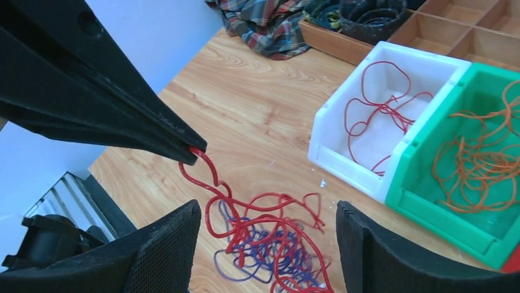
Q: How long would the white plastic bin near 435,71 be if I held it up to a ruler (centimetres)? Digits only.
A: 18.6
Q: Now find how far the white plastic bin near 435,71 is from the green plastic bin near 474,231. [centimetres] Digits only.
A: 19.9
